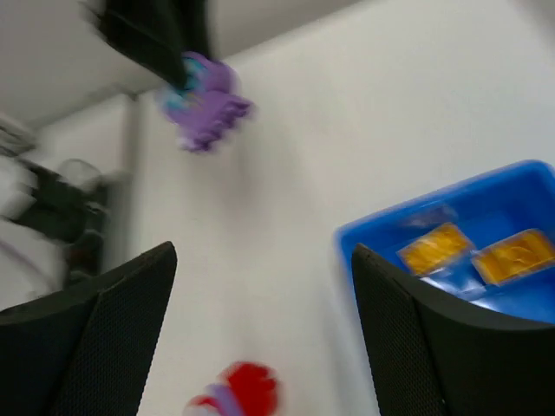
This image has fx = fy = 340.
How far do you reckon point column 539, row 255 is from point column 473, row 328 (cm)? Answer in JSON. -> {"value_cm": 32.2}
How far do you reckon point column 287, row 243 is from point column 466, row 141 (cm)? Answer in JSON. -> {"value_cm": 25.9}
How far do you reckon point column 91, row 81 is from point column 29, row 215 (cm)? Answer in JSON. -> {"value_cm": 37.2}
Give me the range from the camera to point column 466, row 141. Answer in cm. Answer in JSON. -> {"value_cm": 41.7}
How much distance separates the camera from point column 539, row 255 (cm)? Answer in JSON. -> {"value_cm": 30.9}
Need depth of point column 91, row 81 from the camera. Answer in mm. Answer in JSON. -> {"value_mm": 701}
